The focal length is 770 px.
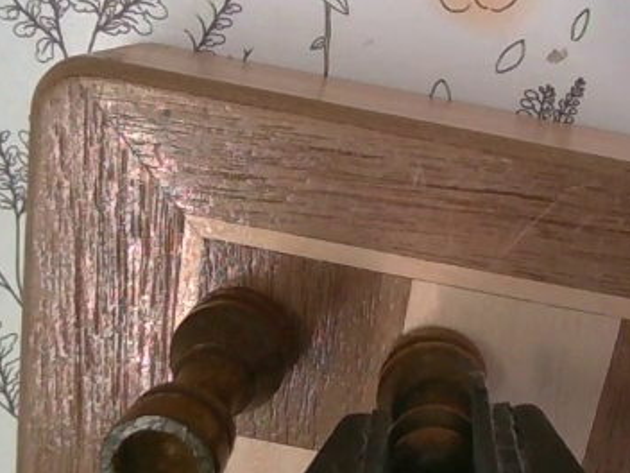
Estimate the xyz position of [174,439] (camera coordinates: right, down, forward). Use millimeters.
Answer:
(-15, 23, 92)

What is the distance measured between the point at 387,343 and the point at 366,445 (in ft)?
0.101

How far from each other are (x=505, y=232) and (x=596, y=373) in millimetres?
25

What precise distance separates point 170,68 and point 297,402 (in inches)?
2.05

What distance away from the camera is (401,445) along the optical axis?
8.8 cm

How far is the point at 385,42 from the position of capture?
123mm

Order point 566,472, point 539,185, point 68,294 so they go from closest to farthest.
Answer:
point 566,472 → point 539,185 → point 68,294

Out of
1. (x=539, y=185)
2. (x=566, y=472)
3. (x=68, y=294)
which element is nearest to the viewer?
(x=566, y=472)

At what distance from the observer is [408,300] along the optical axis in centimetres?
11.0

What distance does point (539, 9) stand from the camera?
117 mm

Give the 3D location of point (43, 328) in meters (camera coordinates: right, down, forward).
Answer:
(-0.040, 0.014, 0.124)

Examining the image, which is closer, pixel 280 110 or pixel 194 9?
pixel 280 110

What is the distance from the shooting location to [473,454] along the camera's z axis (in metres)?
0.083

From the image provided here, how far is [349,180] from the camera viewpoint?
0.106 m

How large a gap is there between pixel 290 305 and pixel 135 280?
23 mm

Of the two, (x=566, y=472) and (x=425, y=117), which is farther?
(x=425, y=117)

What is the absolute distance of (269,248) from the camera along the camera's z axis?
11.2 centimetres

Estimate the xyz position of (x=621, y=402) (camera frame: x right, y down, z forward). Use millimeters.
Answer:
(45, 24, 108)

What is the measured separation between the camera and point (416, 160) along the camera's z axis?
0.103 metres

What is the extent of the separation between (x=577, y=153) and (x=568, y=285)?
19 millimetres

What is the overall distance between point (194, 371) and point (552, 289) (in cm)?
4.9

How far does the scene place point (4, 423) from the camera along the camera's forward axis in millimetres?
161
